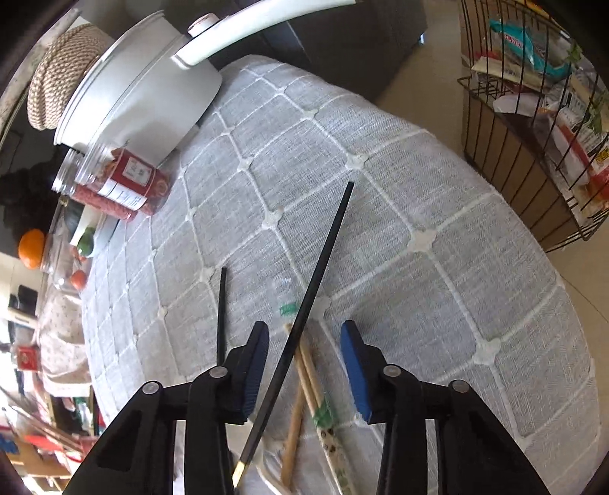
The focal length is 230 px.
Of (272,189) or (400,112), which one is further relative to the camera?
(400,112)

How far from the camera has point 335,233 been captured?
0.137 meters

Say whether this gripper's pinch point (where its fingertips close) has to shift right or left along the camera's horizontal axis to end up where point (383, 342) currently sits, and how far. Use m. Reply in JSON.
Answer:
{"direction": "right", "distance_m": 0.039}

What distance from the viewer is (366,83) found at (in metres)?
0.415

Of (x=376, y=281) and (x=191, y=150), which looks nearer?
(x=376, y=281)

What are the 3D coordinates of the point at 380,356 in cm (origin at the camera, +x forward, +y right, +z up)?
(8.6, 3.0, -3.5)

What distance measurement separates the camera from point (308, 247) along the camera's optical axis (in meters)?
0.145

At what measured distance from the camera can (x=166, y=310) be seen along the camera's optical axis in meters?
0.191

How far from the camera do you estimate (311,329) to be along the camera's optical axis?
132 millimetres

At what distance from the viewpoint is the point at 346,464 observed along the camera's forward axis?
0.101 metres

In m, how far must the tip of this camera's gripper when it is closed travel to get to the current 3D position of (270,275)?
0.046

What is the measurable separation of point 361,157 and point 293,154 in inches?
2.15

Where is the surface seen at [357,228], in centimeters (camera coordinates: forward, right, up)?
(13.4, 3.0, 2.3)

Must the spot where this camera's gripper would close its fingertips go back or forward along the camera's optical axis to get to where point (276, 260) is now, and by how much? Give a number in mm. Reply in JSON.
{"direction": "forward", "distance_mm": 23}

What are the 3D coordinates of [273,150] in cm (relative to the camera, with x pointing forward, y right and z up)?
(17.6, -2.7, 9.7)

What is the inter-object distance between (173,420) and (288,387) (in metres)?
0.082

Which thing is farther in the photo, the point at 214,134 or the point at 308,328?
the point at 214,134

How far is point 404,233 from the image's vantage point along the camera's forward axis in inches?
4.80

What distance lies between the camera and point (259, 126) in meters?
0.193

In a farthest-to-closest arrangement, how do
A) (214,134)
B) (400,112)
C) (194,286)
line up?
(400,112), (214,134), (194,286)

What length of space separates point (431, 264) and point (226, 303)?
138 millimetres

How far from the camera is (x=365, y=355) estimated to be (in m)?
0.086

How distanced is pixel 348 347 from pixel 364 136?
138 mm

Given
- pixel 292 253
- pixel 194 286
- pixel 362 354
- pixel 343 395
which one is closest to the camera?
pixel 362 354

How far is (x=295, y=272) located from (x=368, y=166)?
0.083m

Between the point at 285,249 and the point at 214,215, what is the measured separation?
82mm

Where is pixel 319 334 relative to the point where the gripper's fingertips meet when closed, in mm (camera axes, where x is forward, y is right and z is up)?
(0, 6, -1)
